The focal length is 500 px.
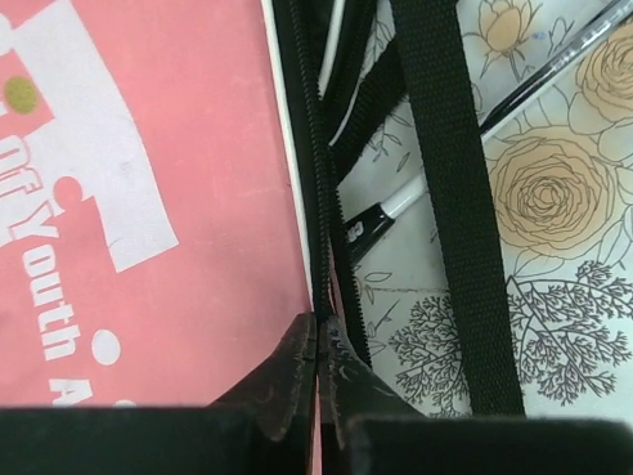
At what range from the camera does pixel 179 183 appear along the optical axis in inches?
6.39

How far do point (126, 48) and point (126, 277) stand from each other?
74 mm

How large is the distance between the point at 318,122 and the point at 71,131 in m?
0.084

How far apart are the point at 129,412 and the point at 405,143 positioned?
0.155 metres

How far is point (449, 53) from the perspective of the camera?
0.496 ft

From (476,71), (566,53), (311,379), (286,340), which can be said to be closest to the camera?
(311,379)

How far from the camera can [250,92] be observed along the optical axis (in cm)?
15.5

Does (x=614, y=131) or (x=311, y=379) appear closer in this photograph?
(x=311, y=379)

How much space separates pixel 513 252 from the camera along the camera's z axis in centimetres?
16.5

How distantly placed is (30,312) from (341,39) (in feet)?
0.475

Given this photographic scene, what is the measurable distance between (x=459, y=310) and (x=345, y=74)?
3.48 inches

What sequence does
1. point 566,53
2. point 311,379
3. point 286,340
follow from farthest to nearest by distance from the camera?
1. point 566,53
2. point 286,340
3. point 311,379

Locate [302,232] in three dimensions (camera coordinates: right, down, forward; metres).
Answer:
(-0.004, -0.001, 0.153)

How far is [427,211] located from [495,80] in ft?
0.156

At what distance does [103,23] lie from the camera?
16.0 cm

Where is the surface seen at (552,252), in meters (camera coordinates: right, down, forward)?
(0.076, 0.005, 0.160)

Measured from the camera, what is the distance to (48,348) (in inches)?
7.02

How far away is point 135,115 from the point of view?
16.3 centimetres

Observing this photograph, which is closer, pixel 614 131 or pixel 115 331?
pixel 614 131

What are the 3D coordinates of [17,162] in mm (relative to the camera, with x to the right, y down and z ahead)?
(-102, -25, 172)

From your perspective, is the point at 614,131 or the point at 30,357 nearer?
the point at 614,131

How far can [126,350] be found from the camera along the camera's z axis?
0.174 m

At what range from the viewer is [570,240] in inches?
6.20
